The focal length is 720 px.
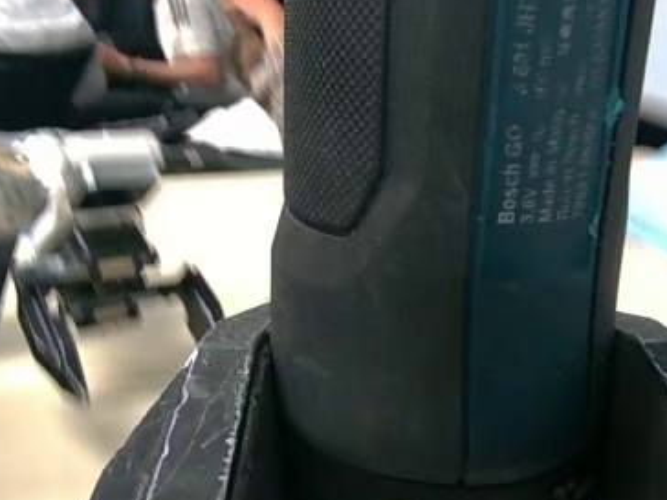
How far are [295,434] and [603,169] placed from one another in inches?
1.65

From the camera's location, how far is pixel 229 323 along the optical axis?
8.8 cm

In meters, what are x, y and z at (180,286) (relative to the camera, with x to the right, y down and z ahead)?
(-0.089, 0.021, 0.428)

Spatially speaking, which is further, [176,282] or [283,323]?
[176,282]

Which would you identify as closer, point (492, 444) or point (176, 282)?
point (492, 444)

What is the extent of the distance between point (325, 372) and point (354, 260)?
0.013 metres

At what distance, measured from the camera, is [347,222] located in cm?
6.6

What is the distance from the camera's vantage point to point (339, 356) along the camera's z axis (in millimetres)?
70

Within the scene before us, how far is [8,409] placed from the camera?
401 mm

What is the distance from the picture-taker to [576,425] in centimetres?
7.3

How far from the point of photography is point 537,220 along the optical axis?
62 millimetres

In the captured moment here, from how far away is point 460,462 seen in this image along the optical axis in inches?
2.74

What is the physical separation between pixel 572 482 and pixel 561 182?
0.034m

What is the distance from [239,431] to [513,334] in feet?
0.088

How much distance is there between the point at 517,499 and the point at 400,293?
26mm

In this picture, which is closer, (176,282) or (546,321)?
(546,321)

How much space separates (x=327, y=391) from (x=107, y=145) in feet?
1.130

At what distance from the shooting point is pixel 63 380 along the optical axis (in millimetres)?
370

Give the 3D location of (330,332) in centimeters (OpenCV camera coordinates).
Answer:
(0.0, 0.8, 7.0)

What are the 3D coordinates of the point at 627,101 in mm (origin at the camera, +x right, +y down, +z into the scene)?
(26, -13, 62)

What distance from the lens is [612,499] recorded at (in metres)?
0.077
